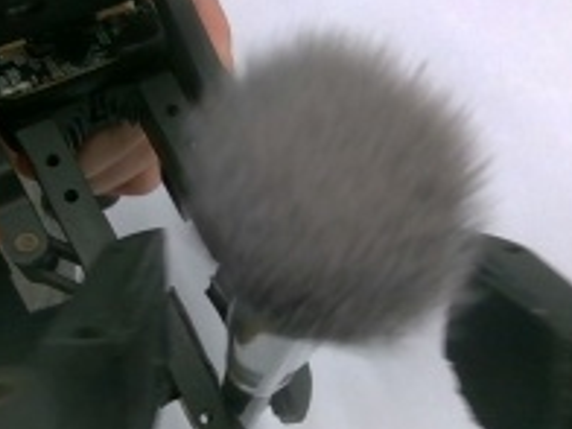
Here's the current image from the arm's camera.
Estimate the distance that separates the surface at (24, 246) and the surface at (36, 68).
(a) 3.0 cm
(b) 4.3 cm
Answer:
b
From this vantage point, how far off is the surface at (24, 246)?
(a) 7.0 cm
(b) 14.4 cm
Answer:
b
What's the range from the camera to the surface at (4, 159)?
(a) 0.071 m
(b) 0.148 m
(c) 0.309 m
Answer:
b
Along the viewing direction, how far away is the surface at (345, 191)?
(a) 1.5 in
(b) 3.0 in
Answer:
b
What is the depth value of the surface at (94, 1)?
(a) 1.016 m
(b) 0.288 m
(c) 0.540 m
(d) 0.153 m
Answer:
d
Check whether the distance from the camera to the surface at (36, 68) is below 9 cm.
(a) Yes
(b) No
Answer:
b
